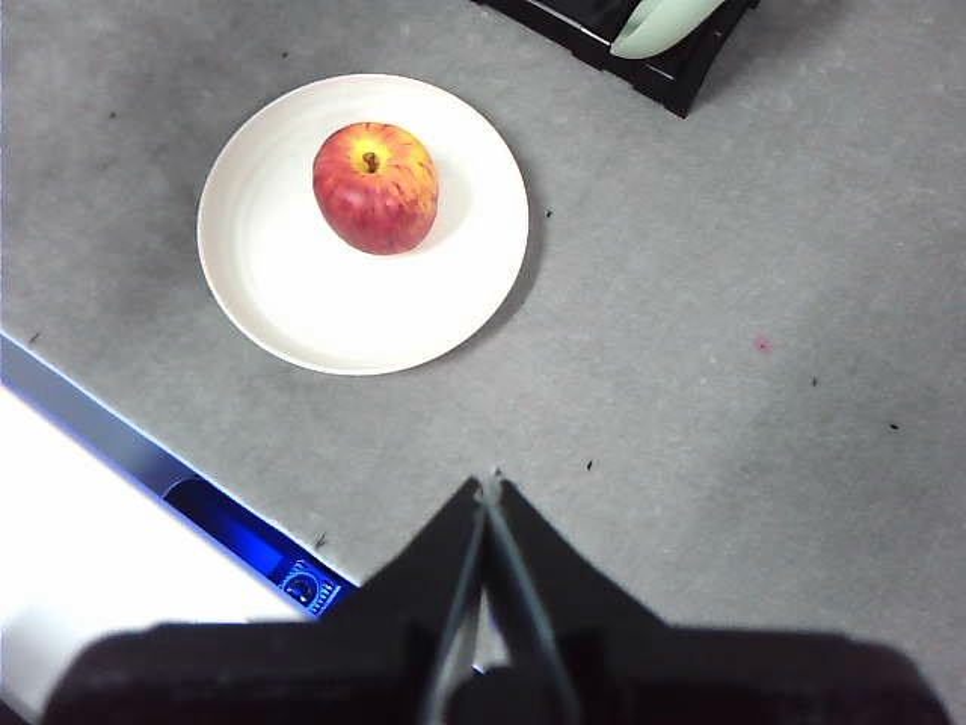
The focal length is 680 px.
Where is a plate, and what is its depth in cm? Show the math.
Position in the image: (304, 304)
Edge pixels: (196, 225), (529, 225)
Span in the image = 529 − 196 = 333 px
Actual span ≈ 20.3 cm
Distance from the camera = focal length × actual span ÷ span in the image = 680 × 20.3 ÷ 333 = 41.5 cm
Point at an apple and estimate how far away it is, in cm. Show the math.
Position in the image: (375, 186)
Edge pixels: (375, 123), (375, 254)
Span in the image = 254 − 123 = 131 px
Actual span ≈ 7.3 cm
Distance from the camera = focal length × actual span ÷ span in the image = 680 × 7.3 ÷ 131 = 37.9 cm
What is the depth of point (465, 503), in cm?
10.8
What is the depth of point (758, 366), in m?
0.423
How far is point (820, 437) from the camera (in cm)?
41.3
